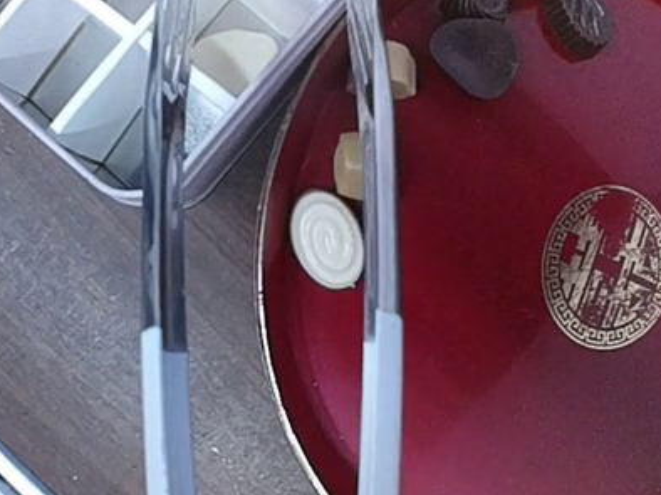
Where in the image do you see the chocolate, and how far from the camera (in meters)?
(473, 54), 0.205 meters

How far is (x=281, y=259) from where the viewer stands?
211mm

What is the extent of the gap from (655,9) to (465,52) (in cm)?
11.6

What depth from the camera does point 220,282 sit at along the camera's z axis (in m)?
0.223

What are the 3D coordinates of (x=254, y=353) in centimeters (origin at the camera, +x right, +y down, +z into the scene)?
(-3.0, 4.2, 22.4)

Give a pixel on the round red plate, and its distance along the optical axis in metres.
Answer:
(509, 458), 0.230 metres

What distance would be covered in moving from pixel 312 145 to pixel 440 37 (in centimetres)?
6.5

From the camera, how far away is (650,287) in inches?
9.11

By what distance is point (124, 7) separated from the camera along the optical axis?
0.215 m

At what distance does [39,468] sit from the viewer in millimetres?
219

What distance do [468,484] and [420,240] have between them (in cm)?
10.8

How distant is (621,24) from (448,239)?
13.3cm

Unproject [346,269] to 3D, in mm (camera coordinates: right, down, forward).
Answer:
(6, 8, 214)

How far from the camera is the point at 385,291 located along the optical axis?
3.34 inches

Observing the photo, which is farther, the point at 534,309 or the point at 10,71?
the point at 534,309

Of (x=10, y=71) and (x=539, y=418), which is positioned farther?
(x=539, y=418)

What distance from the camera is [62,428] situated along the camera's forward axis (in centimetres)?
22.0

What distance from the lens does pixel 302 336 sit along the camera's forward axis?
22.0 centimetres
